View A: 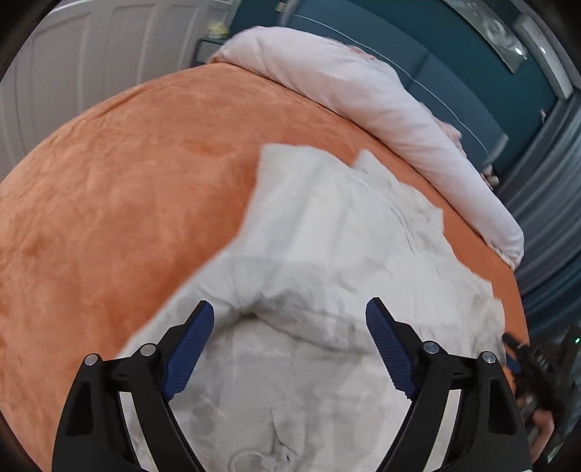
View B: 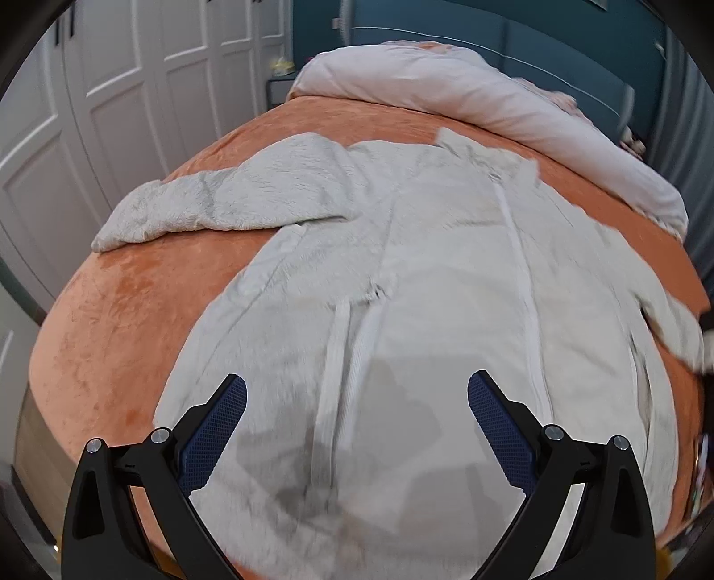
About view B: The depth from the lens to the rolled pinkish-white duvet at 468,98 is 62.0 centimeters.
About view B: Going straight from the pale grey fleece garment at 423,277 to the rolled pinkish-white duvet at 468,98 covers 73.9 centimeters.
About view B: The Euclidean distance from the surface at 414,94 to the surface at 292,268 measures 77.3 centimeters.
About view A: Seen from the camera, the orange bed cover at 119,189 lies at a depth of 18.7 centimeters.
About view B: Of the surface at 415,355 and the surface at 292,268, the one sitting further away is the surface at 292,268.
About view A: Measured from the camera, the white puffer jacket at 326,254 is 17.7 centimeters away.
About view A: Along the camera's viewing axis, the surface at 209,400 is 12.1 centimeters out.
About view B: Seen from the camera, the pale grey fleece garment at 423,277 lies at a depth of 25.4 centimeters.
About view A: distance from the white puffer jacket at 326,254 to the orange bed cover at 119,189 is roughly 22.6 centimeters
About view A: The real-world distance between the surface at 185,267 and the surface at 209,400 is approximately 11.3 centimeters.
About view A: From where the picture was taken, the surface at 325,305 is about 16.1 centimeters away.
